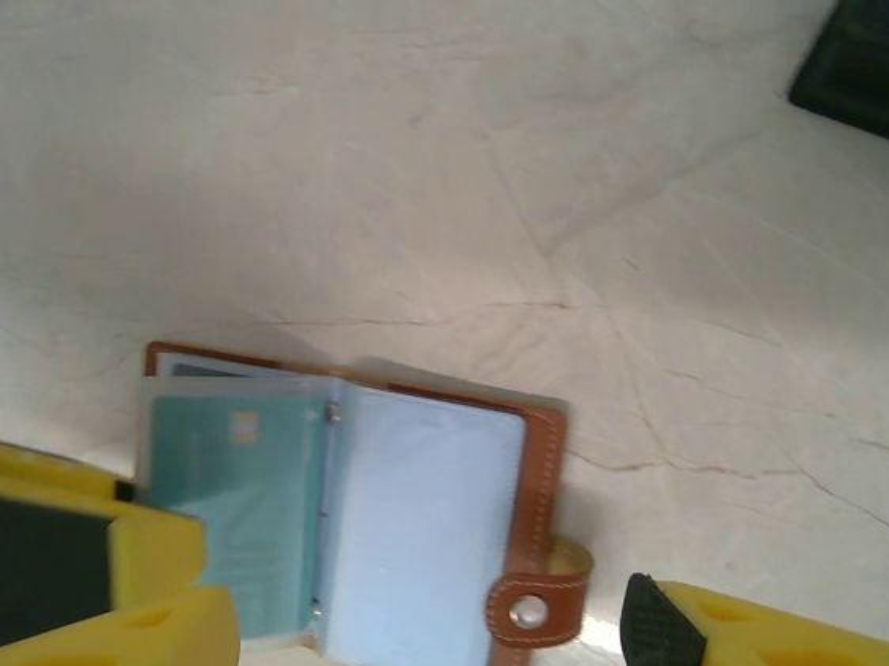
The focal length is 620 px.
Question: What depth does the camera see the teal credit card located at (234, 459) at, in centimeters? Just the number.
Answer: 20.4

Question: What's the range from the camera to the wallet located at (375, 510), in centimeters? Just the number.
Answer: 20.5

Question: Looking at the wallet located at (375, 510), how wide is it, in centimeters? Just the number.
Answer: 9.9

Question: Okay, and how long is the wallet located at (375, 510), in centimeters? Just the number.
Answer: 14.1

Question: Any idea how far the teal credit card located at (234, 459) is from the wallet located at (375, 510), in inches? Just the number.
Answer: 1.9

